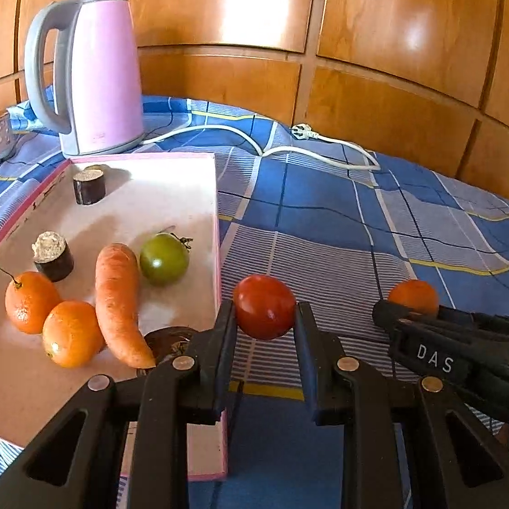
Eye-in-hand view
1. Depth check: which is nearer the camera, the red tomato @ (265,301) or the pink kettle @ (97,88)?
The red tomato
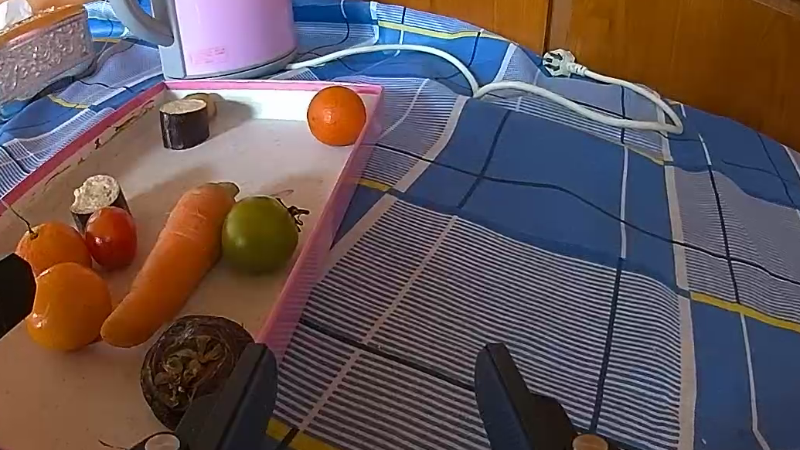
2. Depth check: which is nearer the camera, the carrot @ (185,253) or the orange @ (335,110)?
The carrot
